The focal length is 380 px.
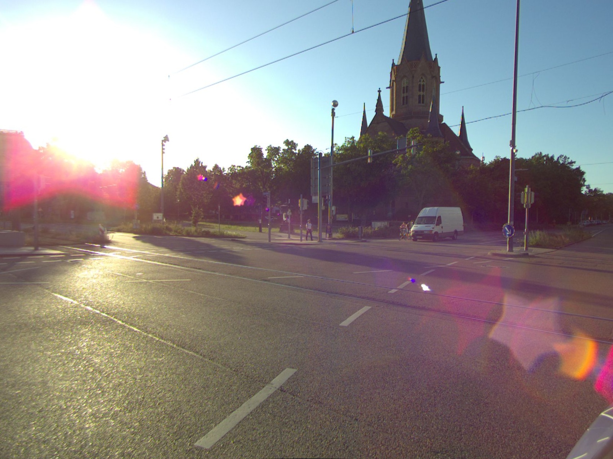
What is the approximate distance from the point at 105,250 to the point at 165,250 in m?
2.45

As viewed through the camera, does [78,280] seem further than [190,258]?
No

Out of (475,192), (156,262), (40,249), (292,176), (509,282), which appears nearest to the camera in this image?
(509,282)

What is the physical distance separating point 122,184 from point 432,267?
43655 mm

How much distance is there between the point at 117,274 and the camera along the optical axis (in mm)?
9483

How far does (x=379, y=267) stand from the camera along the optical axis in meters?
11.8

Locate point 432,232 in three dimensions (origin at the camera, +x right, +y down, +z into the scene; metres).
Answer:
(9.76, 0.24, 29.32)

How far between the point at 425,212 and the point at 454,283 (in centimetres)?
2301

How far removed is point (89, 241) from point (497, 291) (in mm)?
20385

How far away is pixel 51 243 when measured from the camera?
63.3ft

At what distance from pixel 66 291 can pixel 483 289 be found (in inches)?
333

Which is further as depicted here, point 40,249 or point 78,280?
point 40,249

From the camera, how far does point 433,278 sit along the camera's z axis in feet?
31.7

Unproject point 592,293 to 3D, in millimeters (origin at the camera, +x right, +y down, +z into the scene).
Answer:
(5991, 1296, 7946)

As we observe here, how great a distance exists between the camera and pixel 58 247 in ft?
54.7

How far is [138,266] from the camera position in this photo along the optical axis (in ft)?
35.6

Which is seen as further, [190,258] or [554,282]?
[190,258]

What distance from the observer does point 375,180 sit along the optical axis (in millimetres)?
59502

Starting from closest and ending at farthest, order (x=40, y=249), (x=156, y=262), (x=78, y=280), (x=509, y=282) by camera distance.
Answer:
(x=78, y=280)
(x=509, y=282)
(x=156, y=262)
(x=40, y=249)

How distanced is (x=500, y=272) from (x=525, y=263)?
3304 millimetres

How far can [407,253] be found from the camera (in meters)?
17.1

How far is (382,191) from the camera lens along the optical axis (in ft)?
194

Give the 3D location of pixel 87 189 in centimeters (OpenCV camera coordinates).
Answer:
(-3241, -567, 5624)
